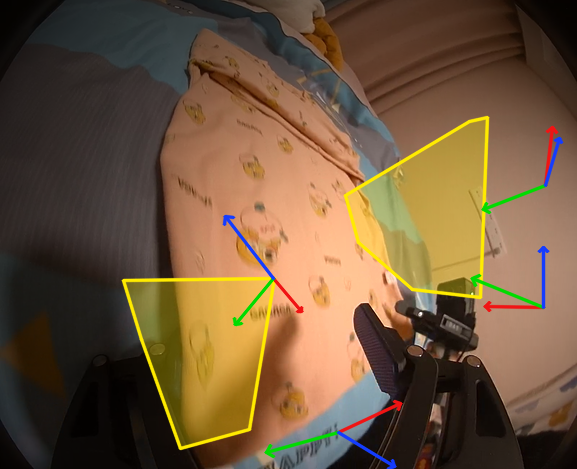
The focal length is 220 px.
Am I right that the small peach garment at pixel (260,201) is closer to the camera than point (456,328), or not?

yes

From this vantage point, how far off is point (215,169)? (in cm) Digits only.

13.1

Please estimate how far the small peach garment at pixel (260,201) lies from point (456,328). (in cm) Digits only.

32.1

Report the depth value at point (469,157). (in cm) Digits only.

84.2

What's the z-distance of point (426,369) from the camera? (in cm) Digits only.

6.0

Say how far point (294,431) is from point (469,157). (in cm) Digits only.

138.5

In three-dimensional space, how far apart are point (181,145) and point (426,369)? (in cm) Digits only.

16.9

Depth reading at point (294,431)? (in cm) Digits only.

10.7

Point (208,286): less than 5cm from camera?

no

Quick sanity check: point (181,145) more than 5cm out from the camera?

yes

